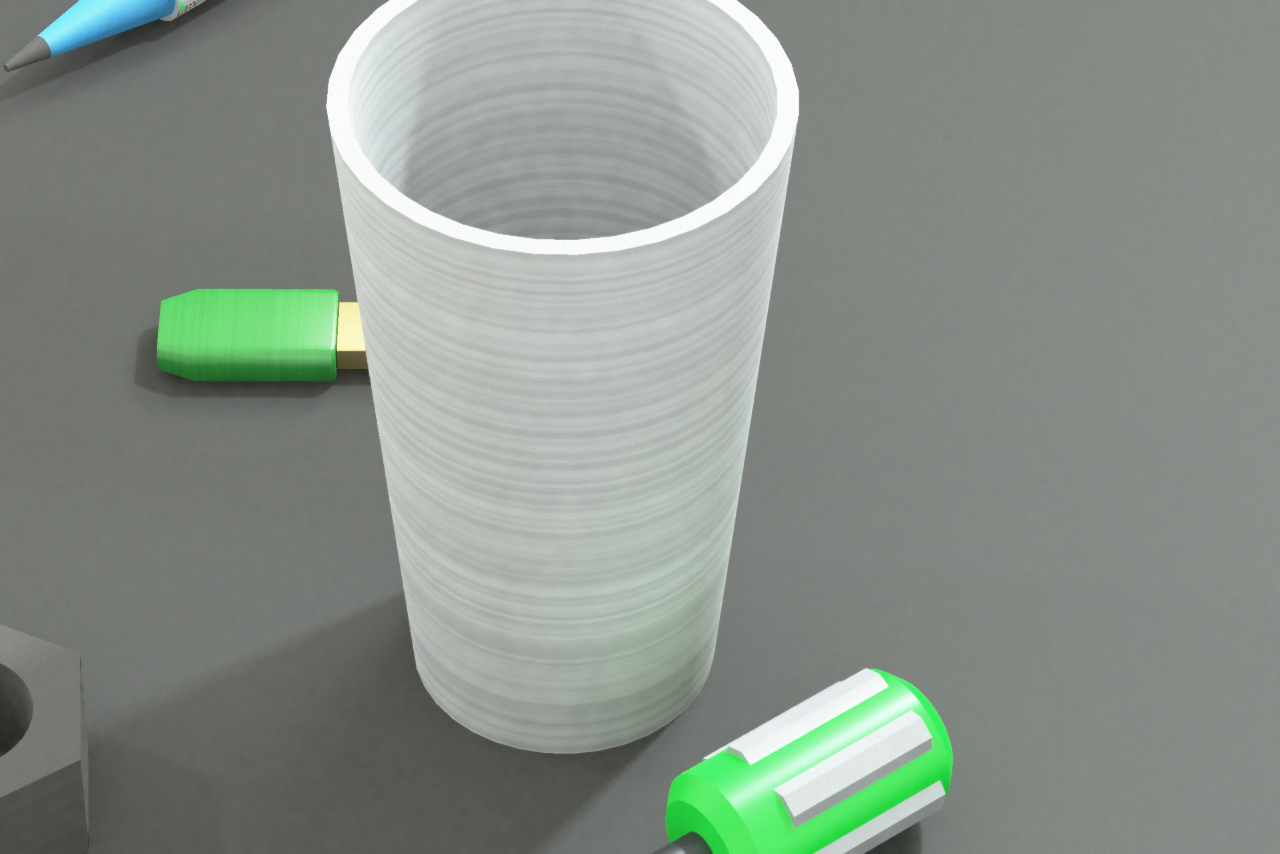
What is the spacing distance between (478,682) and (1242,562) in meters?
0.129

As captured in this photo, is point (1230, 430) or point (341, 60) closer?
point (341, 60)

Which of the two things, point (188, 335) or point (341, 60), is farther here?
point (188, 335)

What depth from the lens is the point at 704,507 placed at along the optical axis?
2.638 ft

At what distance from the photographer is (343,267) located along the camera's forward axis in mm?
915

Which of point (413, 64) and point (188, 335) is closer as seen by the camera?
point (413, 64)

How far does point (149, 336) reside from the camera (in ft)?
2.958

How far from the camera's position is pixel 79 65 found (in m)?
0.953

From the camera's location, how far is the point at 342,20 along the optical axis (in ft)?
3.159

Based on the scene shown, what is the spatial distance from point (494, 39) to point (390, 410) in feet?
0.189

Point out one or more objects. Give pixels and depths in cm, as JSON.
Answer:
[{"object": "cup", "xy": [563, 351], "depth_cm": 76.4}]

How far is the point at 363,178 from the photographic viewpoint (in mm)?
760

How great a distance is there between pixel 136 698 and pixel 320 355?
0.252 feet

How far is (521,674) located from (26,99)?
0.182 metres

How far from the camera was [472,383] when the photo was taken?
77.3 centimetres

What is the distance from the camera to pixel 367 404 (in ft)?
2.919

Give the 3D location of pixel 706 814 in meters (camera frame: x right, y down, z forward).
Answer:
(0.010, 0.057, 0.795)

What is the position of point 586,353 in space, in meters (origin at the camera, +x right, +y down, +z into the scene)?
(-0.008, -0.010, 0.764)
